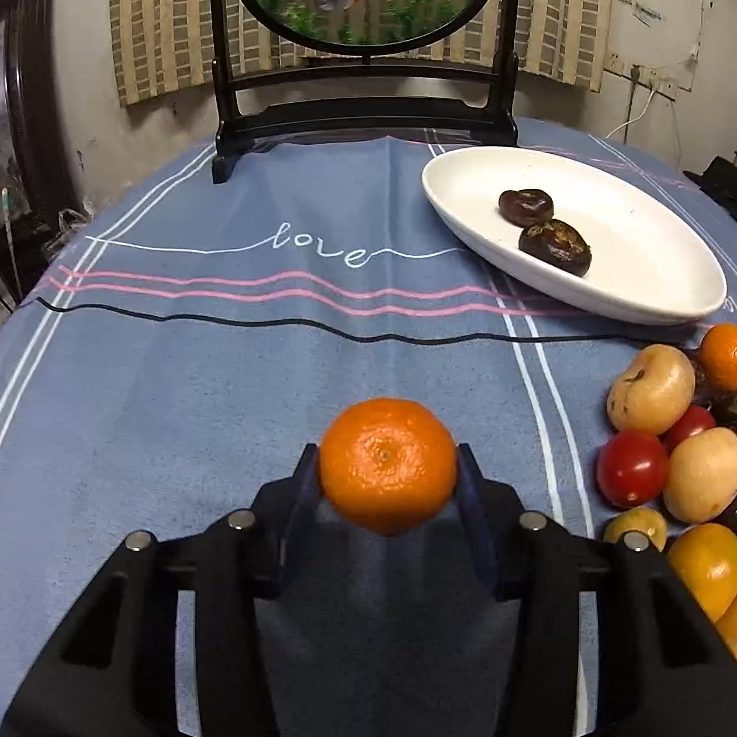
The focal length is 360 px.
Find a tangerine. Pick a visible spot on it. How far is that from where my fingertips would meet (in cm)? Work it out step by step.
Where the fingertips would meet: at (384, 454), depth ≈ 13.1 cm
Tangerine: at (387, 472), depth ≈ 9.9 cm
Ahead = object depth - fingertip depth = 9.9 - 13.1 = -3.2 cm
Right of the fingertips ≈ 0.1 cm
Down from the fingertips ≈ -0.3 cm
Total distance = √(ahead² + right² + down²) = √((-3.2)² + 0.1² + (-0.3)²) = 3.2 cm
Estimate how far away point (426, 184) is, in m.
0.221
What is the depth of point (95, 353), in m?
0.156
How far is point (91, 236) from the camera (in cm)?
22.2
